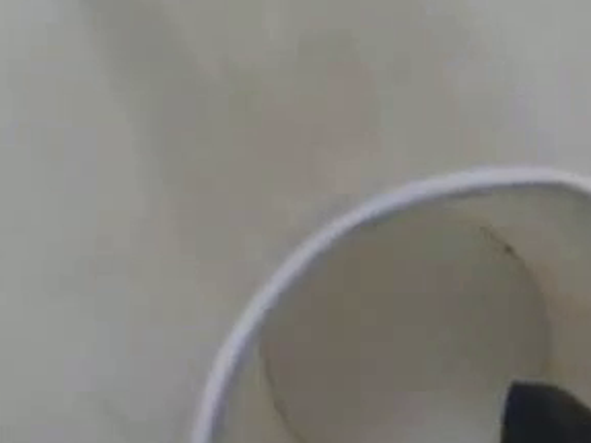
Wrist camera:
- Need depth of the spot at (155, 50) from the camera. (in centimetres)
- About 19 cm.
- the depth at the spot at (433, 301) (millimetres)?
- 191 mm.
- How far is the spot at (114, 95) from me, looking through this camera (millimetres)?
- Roughly 189 mm from the viewpoint.
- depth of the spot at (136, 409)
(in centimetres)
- 19 cm, roughly.
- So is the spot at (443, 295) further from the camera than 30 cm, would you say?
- no
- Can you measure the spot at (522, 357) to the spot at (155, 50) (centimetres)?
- Approximately 9 cm.
